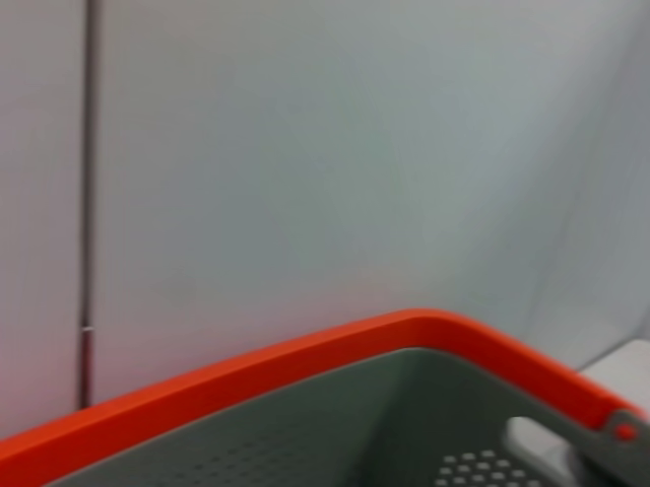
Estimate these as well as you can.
distance camera to the spot at pixel (504, 412) ... 0.373m.
farther item, the spot at pixel (424, 330) vs the spot at pixel (232, 116) ... The spot at pixel (424, 330).
the spot at pixel (447, 160) depth value ... 0.369m.
distance from camera to the spot at pixel (490, 458) ... 0.384m.
the spot at pixel (18, 62) to the spot at pixel (38, 136) dist ... 0.025m.
depth of the spot at pixel (18, 62) ... 0.197m.
range to the spot at pixel (38, 136) ... 0.211m.
